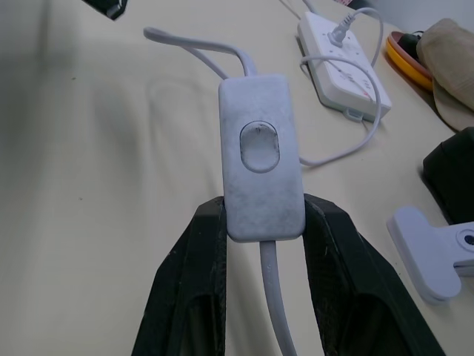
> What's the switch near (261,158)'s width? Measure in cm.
1.2 cm
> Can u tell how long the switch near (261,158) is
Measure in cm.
1.6 cm
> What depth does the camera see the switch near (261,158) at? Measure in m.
0.089 m
